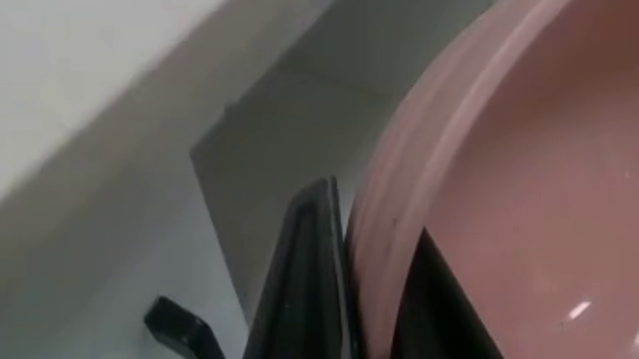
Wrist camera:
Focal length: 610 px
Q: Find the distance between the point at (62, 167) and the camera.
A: Approximately 12.1 cm
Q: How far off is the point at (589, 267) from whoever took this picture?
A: Approximately 14.7 cm
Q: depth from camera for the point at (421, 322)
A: Approximately 8.6 cm
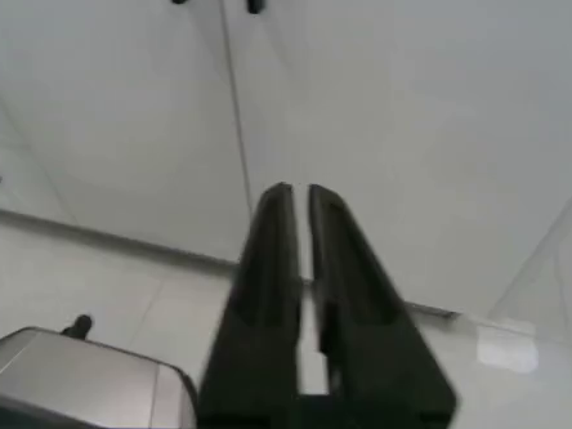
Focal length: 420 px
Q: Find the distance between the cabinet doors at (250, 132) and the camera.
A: Approximately 55.0 cm
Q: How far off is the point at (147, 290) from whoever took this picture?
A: Approximately 83.7 cm
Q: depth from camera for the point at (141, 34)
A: Approximately 46.5 cm
